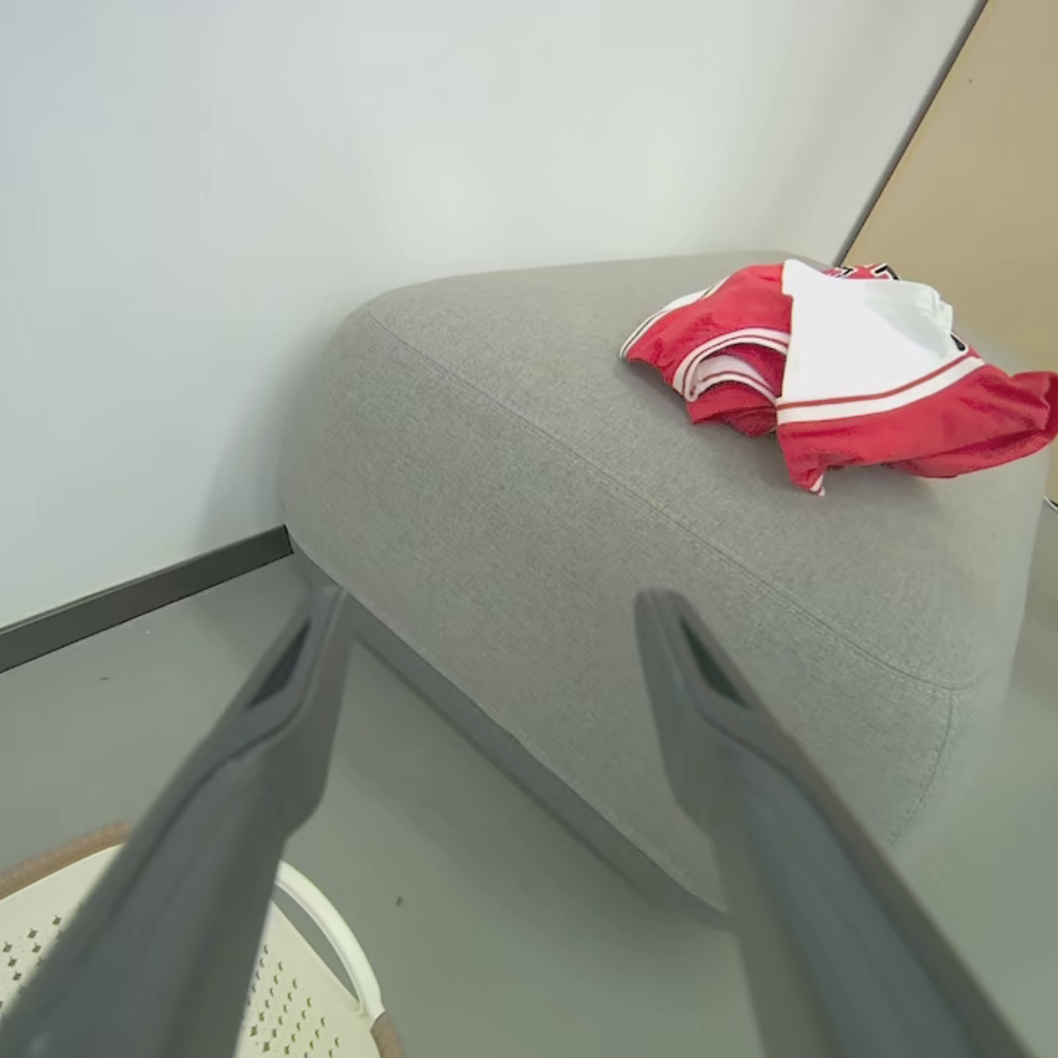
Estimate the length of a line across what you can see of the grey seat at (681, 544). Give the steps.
Real size ≈ 49.2 cm
Endpoints: (372, 301), (960, 764)
Size in pixels = √((960 - 372)² + (764 - 301)²) = 748 px
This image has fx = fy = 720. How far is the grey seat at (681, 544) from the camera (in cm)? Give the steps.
Depth = focal length × real size / size in pixels = 720 × 49.2 / 748 = 47.4 cm
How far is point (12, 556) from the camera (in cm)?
51.9
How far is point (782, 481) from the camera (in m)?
0.451
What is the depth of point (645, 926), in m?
0.570
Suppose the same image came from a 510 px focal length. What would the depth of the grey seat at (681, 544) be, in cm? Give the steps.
Depth = focal length × real size / size in pixels = 510 × 49.2 / 748 = 33.5 cm
